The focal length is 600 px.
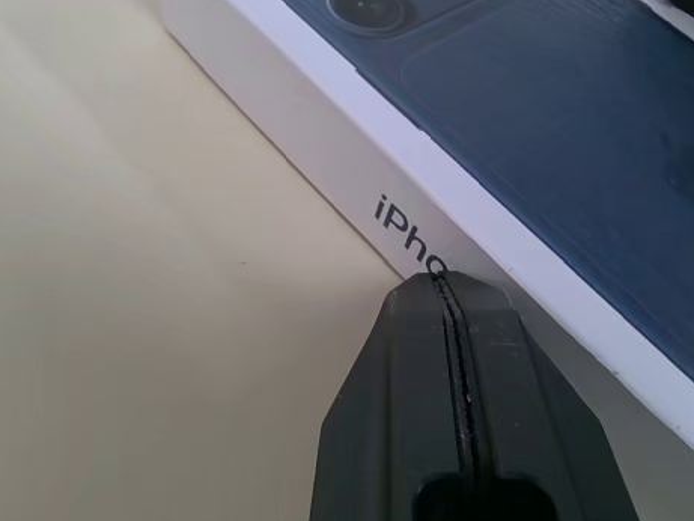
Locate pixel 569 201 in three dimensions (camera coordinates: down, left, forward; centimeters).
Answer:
(-1.0, -3.7, 9.6)

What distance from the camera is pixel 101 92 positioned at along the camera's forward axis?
12.6 centimetres

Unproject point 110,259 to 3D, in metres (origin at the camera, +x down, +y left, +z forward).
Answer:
(0.000, 0.042, 0.108)

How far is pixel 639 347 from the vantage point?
0.271 ft

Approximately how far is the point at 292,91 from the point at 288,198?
0.075 ft

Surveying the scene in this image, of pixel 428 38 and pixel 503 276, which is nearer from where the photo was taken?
pixel 503 276

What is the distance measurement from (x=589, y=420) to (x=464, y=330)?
0.057 feet

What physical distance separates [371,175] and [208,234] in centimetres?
3.4

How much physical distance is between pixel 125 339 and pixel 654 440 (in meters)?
0.08

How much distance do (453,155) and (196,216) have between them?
5.1cm

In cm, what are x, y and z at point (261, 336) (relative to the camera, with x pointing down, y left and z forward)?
(1.3, 1.5, 10.6)

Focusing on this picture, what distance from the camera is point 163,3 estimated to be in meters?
0.13

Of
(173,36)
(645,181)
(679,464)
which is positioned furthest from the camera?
(173,36)

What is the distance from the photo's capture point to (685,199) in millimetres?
102

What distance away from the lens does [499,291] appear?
8.2 cm

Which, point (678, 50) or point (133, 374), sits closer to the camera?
point (133, 374)

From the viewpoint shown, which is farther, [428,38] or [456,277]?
[428,38]

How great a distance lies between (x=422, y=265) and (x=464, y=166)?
0.02 m

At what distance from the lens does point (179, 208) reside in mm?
116

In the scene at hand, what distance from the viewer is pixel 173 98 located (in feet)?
0.43

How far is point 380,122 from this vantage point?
0.322ft

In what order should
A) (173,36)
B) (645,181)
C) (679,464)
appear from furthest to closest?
(173,36) > (645,181) > (679,464)

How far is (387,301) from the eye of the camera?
8.0 cm
